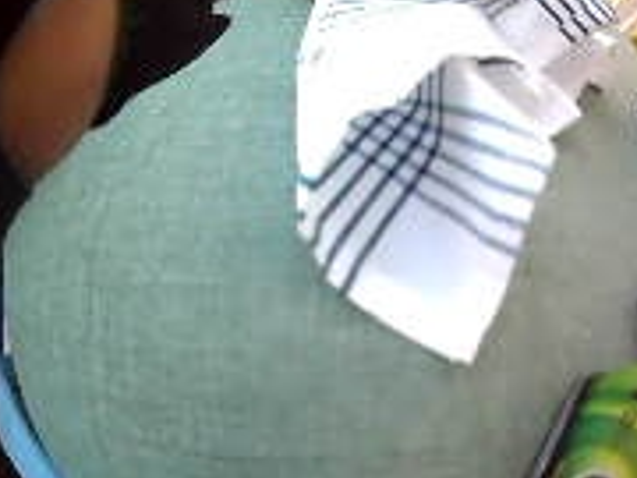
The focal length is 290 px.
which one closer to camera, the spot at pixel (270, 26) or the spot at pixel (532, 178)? The spot at pixel (532, 178).
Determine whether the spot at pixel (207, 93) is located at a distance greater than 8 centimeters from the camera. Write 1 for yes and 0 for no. 1
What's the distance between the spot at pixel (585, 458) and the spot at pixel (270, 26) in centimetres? 30.4 centimeters.
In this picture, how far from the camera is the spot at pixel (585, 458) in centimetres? 5.9 centimeters.
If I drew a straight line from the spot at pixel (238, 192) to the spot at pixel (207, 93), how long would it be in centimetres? 7.2 centimeters.
